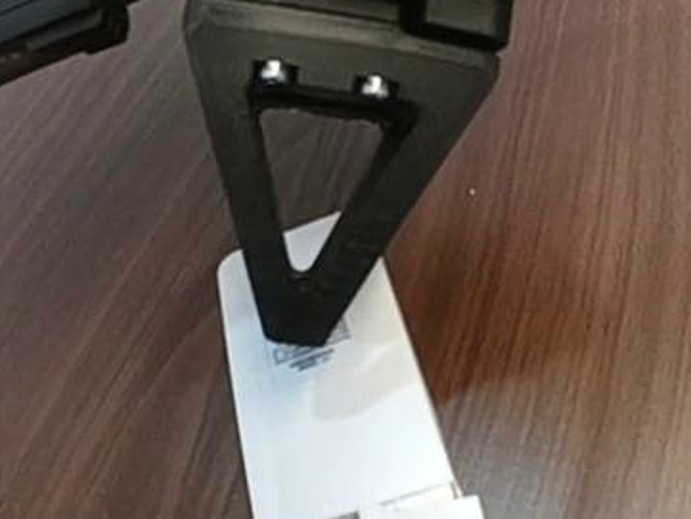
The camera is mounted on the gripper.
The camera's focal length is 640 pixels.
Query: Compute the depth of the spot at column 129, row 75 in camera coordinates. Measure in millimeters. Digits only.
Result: 360
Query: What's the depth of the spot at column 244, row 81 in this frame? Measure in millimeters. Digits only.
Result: 128
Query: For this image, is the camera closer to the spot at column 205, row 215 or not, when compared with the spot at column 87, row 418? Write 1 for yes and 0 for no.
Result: 0
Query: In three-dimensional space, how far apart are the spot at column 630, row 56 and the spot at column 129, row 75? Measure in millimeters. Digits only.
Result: 275
